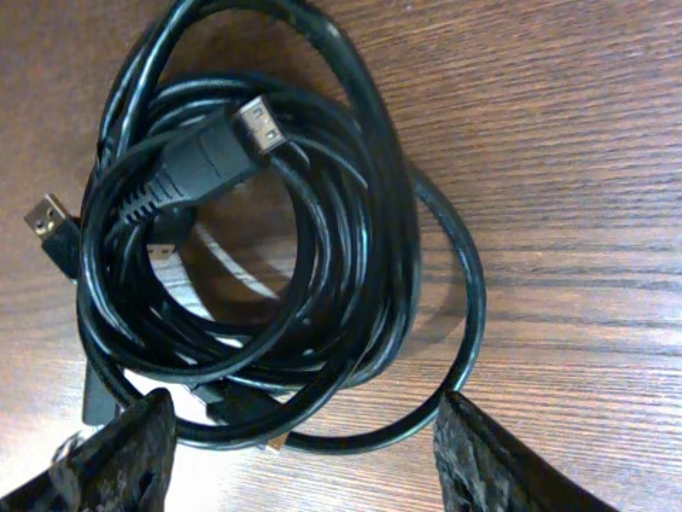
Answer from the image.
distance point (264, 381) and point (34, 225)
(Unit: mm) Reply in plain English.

My estimate is 96 millimeters.

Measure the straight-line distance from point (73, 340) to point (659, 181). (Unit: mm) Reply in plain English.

That's roughly 235 millimeters.

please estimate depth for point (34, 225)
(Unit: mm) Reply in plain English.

148 millimeters or so.

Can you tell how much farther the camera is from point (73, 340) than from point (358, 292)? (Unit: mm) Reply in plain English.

Close to 84 millimeters.

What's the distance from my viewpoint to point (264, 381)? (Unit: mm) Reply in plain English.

About 133 millimeters from the camera.

